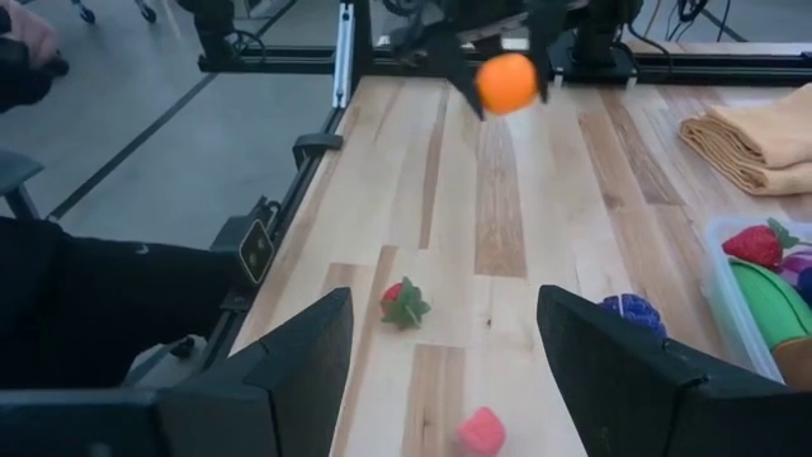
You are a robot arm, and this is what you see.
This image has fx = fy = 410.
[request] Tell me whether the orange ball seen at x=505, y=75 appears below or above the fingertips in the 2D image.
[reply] Above
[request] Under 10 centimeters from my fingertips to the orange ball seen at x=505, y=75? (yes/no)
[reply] No
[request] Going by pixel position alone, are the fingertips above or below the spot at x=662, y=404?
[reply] Above
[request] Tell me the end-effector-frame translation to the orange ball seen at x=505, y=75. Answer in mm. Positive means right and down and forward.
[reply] 71, -57, 273
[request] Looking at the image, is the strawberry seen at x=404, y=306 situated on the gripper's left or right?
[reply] left
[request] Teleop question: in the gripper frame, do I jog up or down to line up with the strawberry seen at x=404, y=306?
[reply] down
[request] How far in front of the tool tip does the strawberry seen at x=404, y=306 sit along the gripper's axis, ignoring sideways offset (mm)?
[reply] 179
